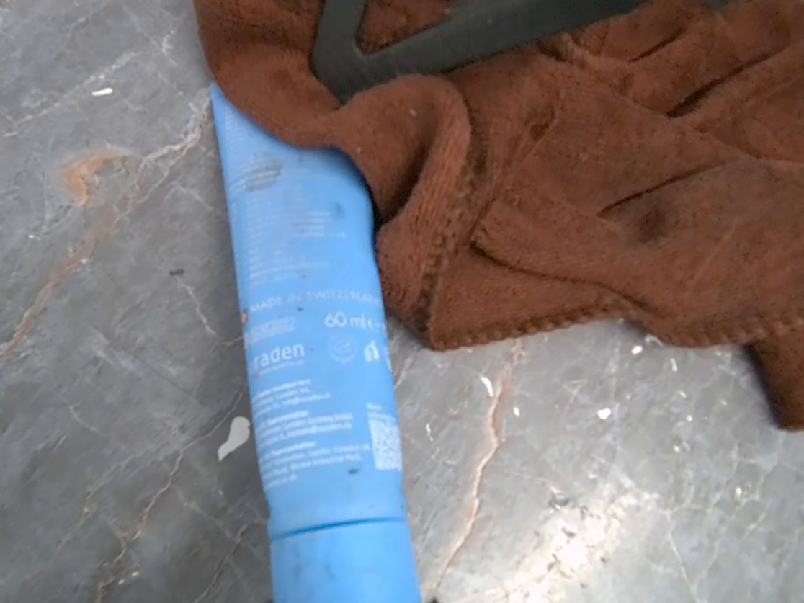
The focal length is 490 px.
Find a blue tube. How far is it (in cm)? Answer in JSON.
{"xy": [346, 588], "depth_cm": 8.3}
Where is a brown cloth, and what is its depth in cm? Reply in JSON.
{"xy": [677, 171], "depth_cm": 14.0}
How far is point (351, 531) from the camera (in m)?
0.09
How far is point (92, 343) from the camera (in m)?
0.13
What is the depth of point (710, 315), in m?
0.14
